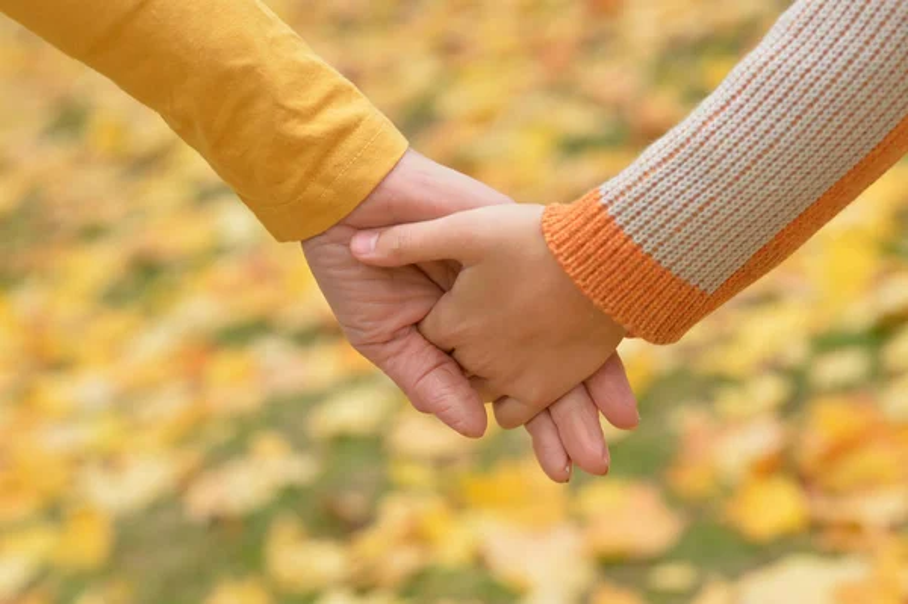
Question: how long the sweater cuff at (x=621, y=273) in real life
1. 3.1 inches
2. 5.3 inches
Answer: 1. 3.1 inches

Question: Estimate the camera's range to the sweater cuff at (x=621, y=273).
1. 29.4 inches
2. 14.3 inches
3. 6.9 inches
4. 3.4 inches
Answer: 1. 29.4 inches

